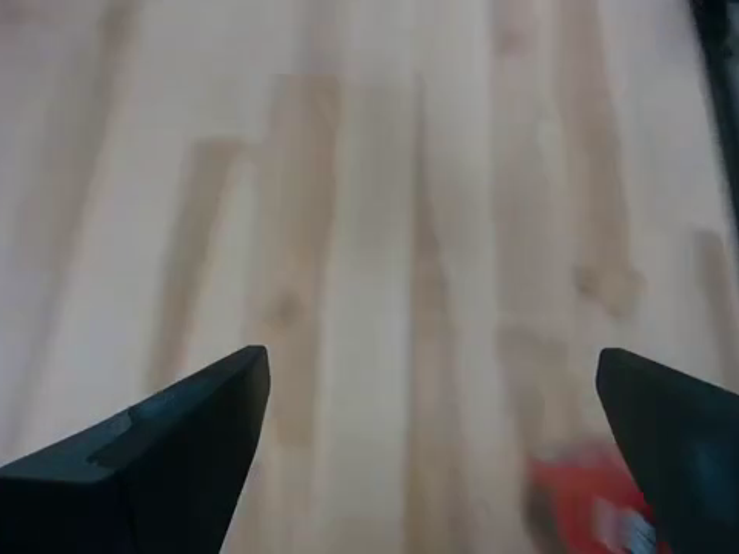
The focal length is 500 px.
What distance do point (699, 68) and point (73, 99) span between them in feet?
1.290

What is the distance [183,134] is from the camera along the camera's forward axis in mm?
296

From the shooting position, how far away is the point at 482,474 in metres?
0.239

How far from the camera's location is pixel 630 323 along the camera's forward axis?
10.32 inches

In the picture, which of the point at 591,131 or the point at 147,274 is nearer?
the point at 147,274

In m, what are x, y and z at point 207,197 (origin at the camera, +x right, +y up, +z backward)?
(-0.091, 0.045, -0.284)

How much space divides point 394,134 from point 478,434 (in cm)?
17.6

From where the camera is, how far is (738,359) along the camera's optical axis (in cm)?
25.6

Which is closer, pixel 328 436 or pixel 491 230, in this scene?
pixel 328 436

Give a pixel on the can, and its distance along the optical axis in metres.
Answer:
(593, 500), 0.166 metres

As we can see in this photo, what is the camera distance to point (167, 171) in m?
0.289

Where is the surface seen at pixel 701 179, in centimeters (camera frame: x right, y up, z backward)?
(19.9, 5.9, -29.0)

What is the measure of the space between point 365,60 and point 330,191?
0.094 meters

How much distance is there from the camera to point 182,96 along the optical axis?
305 mm

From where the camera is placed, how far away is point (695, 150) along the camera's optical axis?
0.971 ft

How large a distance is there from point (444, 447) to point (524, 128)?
192 millimetres

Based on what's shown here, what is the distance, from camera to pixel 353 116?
0.301 metres
